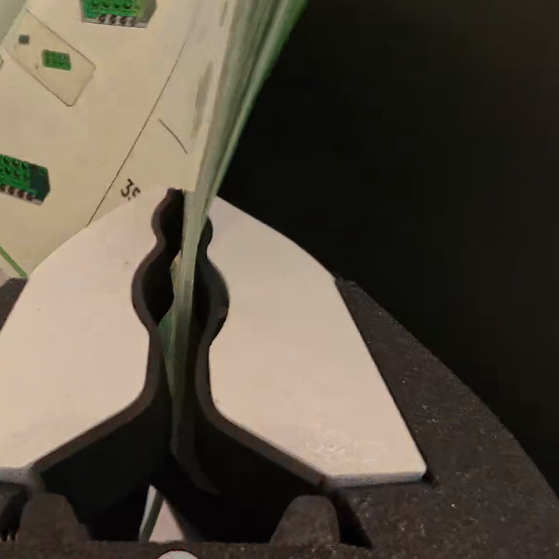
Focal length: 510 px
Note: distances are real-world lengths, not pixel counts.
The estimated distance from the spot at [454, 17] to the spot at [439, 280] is 7.6 centimeters.
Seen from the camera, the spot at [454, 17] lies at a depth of 15.2 centimeters.
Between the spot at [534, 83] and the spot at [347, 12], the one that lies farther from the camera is the spot at [347, 12].
